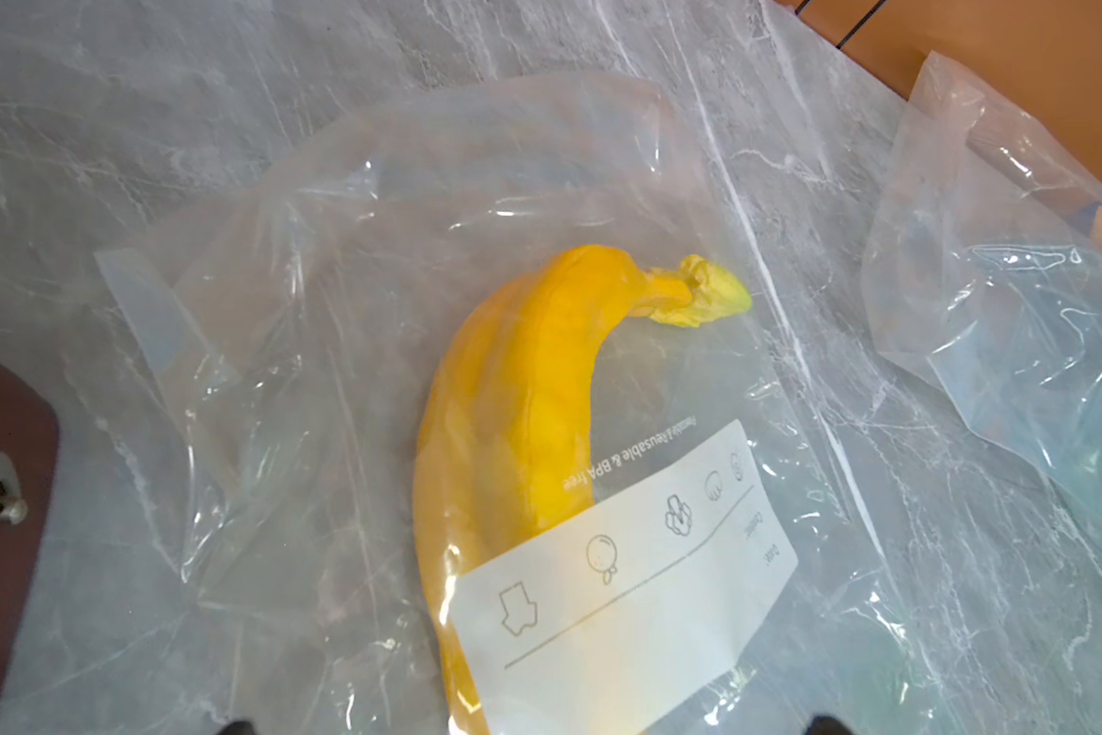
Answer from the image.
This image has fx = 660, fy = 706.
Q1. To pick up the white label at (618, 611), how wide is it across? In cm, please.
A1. The white label at (618, 611): about 5.3 cm.

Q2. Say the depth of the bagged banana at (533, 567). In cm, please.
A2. Approximately 16.2 cm.

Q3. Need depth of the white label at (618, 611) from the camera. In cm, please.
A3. Its depth is about 16.9 cm.

